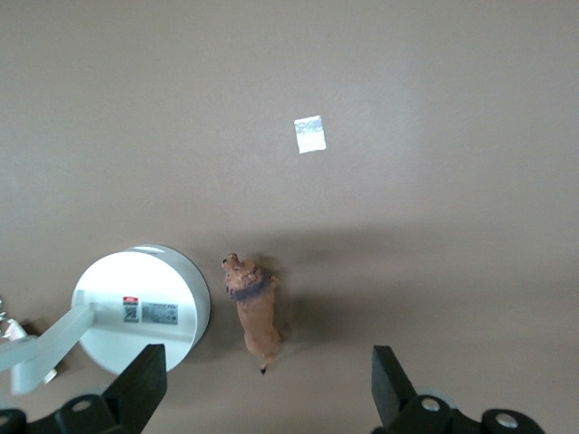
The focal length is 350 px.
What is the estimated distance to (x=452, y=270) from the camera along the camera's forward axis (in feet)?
1.038

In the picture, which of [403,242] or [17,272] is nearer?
[403,242]

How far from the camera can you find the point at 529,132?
298mm

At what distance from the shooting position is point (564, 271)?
1.012 feet

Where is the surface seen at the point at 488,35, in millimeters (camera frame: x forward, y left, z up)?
(293, -165, 156)

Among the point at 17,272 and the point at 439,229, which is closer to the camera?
the point at 439,229

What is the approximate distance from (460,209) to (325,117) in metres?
0.145

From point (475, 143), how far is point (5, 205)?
1.472ft

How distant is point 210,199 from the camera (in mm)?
328

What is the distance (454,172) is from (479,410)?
0.226 metres

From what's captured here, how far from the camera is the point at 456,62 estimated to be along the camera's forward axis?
29.7cm

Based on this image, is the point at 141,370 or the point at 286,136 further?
the point at 286,136

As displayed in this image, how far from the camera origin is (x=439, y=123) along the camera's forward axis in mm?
304

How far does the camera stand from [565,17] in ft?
0.941

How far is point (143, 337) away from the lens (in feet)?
1.049

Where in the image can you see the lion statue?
(254,312)

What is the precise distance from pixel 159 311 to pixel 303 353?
140mm

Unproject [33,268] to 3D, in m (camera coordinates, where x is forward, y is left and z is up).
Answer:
(0.350, 0.261, -0.048)
